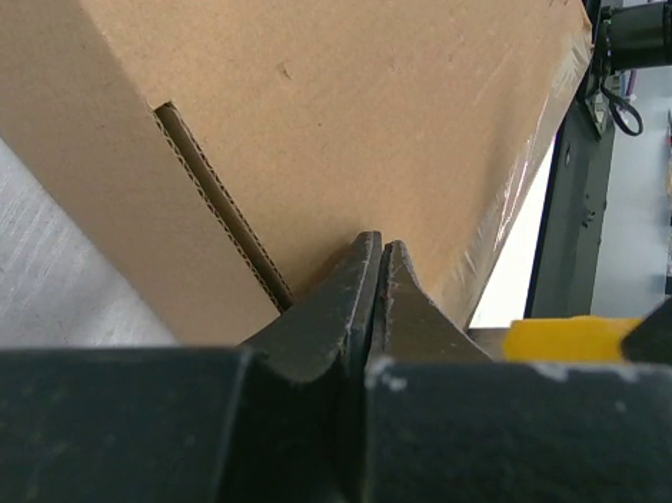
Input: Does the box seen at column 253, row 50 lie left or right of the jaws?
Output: left
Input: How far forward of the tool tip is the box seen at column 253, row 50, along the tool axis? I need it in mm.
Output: 23 millimeters
